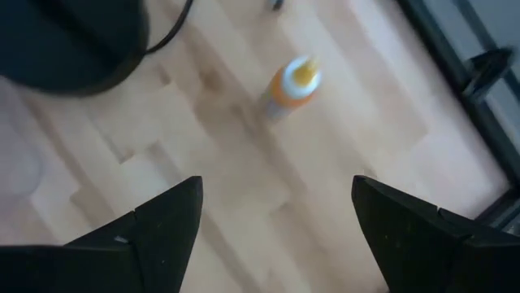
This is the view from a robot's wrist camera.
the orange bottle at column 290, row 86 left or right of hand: Right
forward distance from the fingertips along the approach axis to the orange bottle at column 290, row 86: 0.104 m
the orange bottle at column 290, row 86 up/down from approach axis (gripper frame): Up 0.029 m
